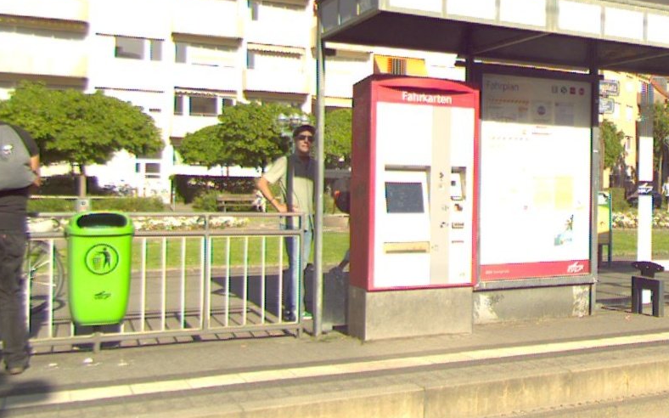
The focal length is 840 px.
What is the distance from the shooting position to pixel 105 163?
48.8m

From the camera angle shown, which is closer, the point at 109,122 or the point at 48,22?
the point at 109,122

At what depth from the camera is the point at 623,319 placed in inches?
270

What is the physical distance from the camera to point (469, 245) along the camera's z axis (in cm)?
665

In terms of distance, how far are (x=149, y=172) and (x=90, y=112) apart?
10.6m

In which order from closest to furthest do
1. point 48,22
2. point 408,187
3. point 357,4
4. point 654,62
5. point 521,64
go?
1. point 357,4
2. point 408,187
3. point 521,64
4. point 654,62
5. point 48,22

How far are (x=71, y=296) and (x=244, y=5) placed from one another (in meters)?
47.1

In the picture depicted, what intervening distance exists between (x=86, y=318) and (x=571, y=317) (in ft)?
12.3

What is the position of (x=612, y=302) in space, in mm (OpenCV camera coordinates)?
(2731, 900, 7957)

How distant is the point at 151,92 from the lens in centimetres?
4973

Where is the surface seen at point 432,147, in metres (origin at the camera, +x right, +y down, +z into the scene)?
(0.75, -0.45, 6.45)

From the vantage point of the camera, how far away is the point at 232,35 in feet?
166

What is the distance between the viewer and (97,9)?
159 feet

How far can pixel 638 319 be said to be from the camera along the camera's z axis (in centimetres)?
679

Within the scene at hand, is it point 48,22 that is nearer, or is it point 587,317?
point 587,317

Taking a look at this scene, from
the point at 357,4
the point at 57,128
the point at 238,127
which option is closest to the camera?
the point at 357,4

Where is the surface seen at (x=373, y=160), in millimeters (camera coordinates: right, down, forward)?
(302, -346, 6330)

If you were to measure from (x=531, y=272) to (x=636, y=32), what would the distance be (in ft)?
7.55

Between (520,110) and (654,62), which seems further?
(654,62)

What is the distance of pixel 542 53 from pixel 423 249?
219 centimetres

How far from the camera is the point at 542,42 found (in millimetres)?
7361

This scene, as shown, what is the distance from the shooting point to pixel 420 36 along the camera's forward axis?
22.9 feet

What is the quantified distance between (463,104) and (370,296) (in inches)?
63.0
